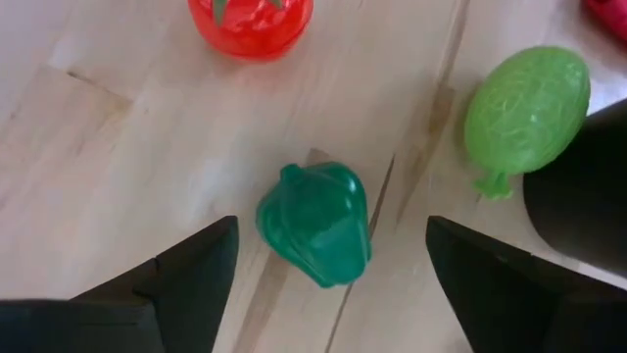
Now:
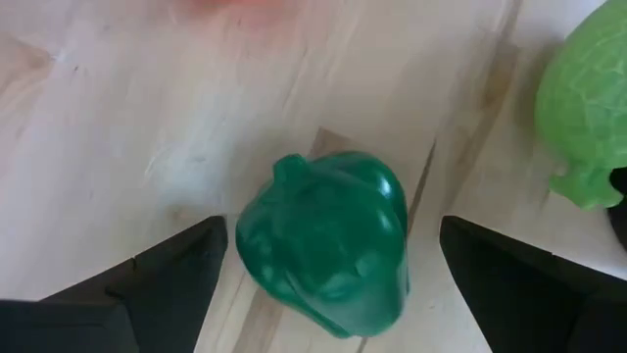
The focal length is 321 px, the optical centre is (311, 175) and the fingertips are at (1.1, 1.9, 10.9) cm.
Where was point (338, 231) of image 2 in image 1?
[320, 209]
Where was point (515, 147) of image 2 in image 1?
[453, 160]
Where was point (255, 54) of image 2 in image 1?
[266, 97]
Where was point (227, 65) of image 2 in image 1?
[247, 105]
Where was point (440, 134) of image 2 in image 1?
[398, 151]
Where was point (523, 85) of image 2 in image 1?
[458, 117]
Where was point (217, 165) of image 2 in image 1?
[240, 173]
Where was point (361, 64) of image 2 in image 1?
[341, 102]
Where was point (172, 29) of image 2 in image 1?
[212, 81]
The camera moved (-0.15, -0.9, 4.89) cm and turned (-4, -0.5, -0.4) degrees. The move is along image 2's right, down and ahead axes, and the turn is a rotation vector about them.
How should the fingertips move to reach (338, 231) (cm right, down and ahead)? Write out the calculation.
Same point in image 1: (320, 209)
Lens distortion: small
With the camera's turn undone = (320, 209) rotated by (4, 0.5, 0.4) degrees = (323, 187)
Shift in y = 187 - 231 = -44 px
Pixels from centre = 187 - 175 = 12 px
Depth = (focal length * move down - pixels from centre * move ahead) / shift = (321 * (-0.9) - 12 * 4.89) / (-44) = (-288.9 - 58.68) / (-44) = -347.58 / (-44) = 7.9 cm
Right of the camera = (x - centre x) * depth / focal length = (338 - 311) * 7.9 / 321 = 0.7 cm
Down from the camera = (y - centre y) * depth / focal length = (231 - 175) * 7.9 / 321 = 1.4 cm
Offset = (right, down, depth) - fingertips = (0.7, 1.4, 7.9) - (1.1, 1.9, 10.9) = (-0.4, -0.5, -3.0) cm
Between the fingers? maybe
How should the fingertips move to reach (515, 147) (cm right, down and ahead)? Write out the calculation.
Same point in image 1: (453, 160)
Lens distortion: small
With the camera's turn undone = (453, 160) rotated by (4, 0.5, 0.4) degrees = (457, 138)
Shift in x = 457 - 515 = -58 px
Pixels from centre = 457 - 311 = 146 px
Depth = (focal length * move right - pixels from centre * move ahead) / shift = (321 * (-0.15) - 146 * 4.89) / (-58) = (-48.15 - 713.94) / (-58) = -762.09 / (-58) = 13.1 cm
Right of the camera = (x - centre x) * depth / focal length = (515 - 311) * 13.1 / 321 = 8.3 cm
Down from the camera = (y - centre y) * depth / focal length = (147 - 175) * 13.1 / 321 = -1.1 cm
Offset = (right, down, depth) - fingertips = (8.3, -1.1, 13.1) - (1.1, 1.9, 10.9) = (7.2, -3.0, 2.2) cm
Between the fingers? no
